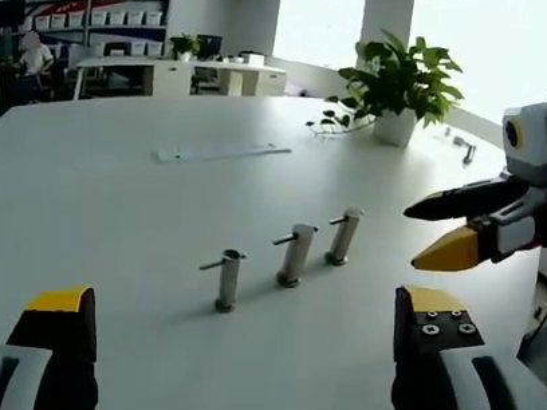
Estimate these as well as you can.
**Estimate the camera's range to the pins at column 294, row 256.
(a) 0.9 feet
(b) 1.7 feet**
a

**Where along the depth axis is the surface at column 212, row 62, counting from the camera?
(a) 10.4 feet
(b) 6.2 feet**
a

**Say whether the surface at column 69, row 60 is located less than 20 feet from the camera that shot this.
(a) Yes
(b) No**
a

